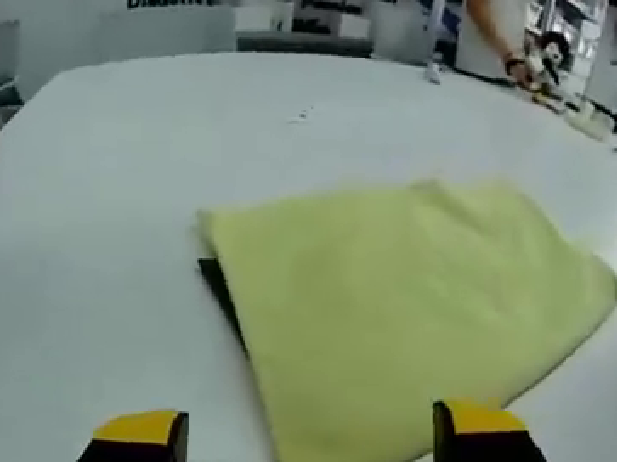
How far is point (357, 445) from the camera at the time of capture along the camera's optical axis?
15.0 cm

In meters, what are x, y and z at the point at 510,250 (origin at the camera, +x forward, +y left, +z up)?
(0.298, -0.189, -0.016)

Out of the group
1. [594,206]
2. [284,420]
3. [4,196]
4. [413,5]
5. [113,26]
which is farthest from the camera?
[413,5]

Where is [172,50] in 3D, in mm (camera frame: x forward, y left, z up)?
(959, 413, 567)

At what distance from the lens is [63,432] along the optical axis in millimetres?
127

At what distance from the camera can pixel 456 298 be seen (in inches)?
9.36

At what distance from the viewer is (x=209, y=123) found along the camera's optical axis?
45.0 cm

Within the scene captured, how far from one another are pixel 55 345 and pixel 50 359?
0.40 inches

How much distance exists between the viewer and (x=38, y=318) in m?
0.177

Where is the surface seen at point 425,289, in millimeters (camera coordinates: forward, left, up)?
(241, -82, -40)

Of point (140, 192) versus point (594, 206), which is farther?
point (594, 206)

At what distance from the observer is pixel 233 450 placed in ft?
0.468

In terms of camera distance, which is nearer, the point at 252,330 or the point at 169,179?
the point at 252,330

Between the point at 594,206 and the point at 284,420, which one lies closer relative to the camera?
the point at 284,420

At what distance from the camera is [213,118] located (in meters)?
0.469

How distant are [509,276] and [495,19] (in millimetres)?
1415

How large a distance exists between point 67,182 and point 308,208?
246 millimetres

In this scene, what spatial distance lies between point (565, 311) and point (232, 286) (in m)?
0.266

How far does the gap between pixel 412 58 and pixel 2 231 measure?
99.45 inches

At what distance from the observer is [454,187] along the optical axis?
1.252ft

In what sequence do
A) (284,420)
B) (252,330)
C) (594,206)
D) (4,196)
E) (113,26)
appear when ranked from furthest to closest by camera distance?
(113,26) > (594,206) > (4,196) > (252,330) > (284,420)

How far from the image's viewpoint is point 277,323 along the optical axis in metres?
0.203

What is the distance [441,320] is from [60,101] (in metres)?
0.694
